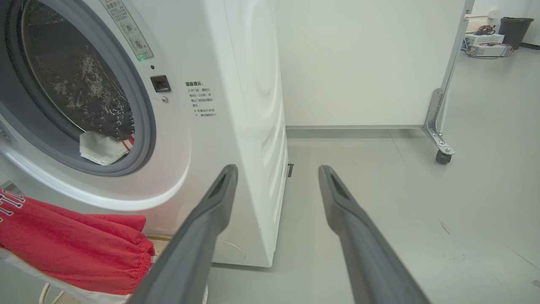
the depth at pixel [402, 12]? About 63.2 cm
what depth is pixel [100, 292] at About 26.9 cm
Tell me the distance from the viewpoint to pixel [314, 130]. About 104.6 cm
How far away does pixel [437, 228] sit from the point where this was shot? About 54.8 cm
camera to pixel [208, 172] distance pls About 32.3 cm
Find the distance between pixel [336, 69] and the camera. About 77.3 cm
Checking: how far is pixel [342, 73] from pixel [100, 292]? About 86.5 cm
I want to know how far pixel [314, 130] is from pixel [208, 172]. About 80.3 cm
